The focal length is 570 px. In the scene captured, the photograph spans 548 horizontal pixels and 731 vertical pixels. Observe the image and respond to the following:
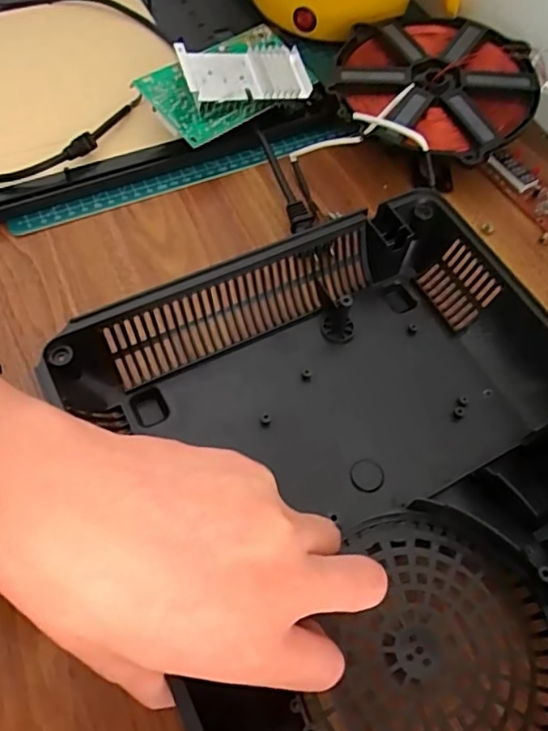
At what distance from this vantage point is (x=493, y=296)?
0.366m

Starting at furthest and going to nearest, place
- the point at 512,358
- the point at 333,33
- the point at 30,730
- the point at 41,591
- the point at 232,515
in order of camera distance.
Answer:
the point at 333,33
the point at 512,358
the point at 30,730
the point at 232,515
the point at 41,591

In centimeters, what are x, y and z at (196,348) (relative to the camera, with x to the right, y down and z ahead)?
(-4.9, -1.1, 35.9)

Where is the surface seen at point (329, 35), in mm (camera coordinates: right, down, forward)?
(52, -307, 528)

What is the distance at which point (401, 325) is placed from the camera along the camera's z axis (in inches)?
14.94

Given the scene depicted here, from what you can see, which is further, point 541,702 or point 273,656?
point 541,702

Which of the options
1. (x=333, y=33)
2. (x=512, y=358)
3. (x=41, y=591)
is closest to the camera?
(x=41, y=591)

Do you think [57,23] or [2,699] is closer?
[2,699]

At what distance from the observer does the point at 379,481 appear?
0.320m

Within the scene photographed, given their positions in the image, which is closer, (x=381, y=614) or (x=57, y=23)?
(x=381, y=614)

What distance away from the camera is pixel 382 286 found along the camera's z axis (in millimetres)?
391

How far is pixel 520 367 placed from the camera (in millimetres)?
352

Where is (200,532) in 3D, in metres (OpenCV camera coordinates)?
(-0.025, 0.056, 0.195)

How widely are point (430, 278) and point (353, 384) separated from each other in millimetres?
95

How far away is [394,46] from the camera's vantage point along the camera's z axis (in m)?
0.502

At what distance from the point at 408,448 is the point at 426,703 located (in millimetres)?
127

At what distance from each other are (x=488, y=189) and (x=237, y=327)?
0.820 ft

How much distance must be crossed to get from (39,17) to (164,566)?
567mm

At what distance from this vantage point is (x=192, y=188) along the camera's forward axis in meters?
0.441

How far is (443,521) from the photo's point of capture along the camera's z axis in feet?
1.014

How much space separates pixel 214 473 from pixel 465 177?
1.205 ft

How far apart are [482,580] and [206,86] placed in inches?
15.05

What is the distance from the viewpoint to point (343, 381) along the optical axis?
14.06 inches
